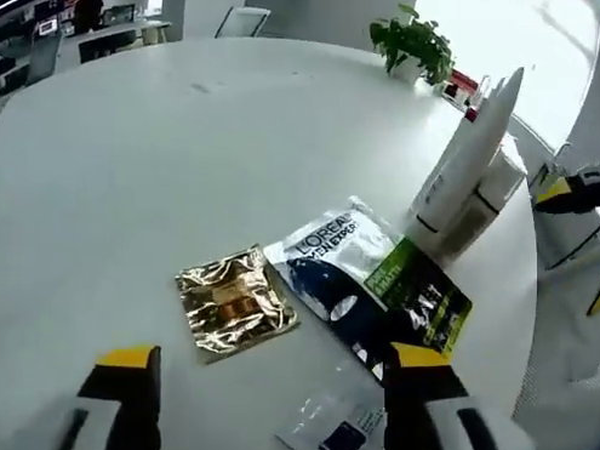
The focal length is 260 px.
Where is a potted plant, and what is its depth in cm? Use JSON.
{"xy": [416, 51], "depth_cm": 65.5}
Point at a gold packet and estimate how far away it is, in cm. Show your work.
Pixel: (235, 308)
Edges: (188, 319), (276, 289)
Apparent size = sqrt((276 - 188)^2 + (319 - 289)^2) = 93 px
Physical size ≈ 5.9 cm
Distance = focal length * physical size / apparent size = 260 * 5.9 / 93 = 16.5 cm
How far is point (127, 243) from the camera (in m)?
0.168
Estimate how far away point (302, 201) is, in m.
0.222
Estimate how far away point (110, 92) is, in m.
0.346
